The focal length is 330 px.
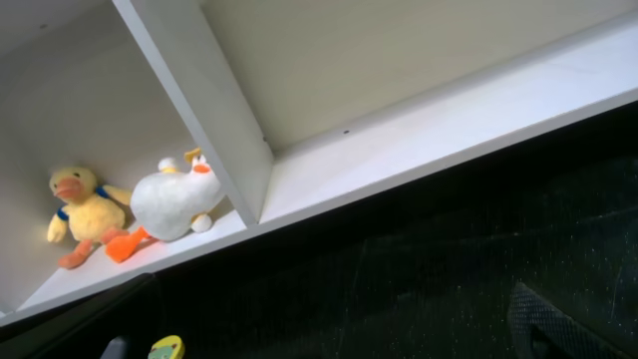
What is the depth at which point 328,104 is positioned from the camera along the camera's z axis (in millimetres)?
477

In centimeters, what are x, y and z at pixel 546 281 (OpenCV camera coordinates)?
(18.0, 7.8, 25.4)

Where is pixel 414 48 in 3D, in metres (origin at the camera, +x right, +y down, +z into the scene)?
(0.135, -0.187, 0.452)

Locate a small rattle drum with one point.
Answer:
[164, 348]

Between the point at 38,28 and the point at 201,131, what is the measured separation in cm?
28.6

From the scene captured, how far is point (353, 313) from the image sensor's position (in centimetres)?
30.1

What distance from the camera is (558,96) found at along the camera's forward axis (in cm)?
31.5

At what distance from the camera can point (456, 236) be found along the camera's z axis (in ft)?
1.081

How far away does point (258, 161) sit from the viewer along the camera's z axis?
40.3cm

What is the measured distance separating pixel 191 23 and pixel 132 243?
25.7 centimetres

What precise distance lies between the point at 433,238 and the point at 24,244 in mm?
495

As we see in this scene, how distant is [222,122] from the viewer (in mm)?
330

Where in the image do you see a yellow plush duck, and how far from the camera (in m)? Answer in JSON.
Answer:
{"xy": [85, 214], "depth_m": 0.428}

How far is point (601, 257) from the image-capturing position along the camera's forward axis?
25.3 centimetres

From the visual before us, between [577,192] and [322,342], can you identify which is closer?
[322,342]

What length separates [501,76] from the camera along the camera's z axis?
1.381 ft

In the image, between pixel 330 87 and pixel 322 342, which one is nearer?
pixel 322 342

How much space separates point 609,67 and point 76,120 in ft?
2.055

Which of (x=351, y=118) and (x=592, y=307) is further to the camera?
(x=351, y=118)

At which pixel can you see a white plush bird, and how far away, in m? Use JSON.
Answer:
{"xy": [174, 199], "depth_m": 0.339}
